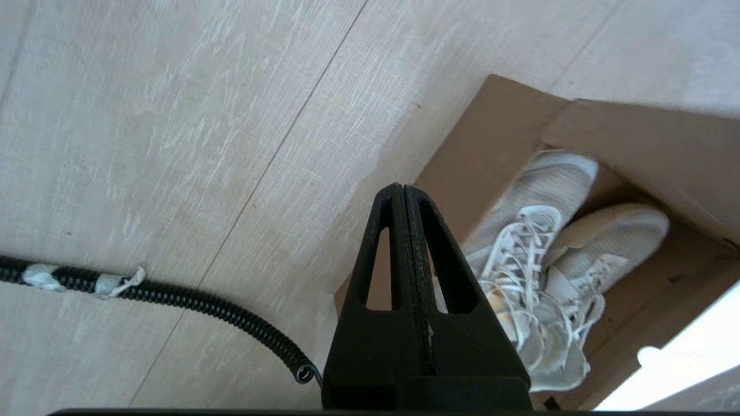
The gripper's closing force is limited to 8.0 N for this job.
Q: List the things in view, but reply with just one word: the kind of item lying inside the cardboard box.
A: Shoes
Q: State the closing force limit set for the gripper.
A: 8.0 N
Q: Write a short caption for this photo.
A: Gripper above a box of sneakers
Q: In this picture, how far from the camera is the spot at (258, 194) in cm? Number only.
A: 36.4
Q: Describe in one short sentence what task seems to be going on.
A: The gripper seems to be packing shoes into a box or taking them out.
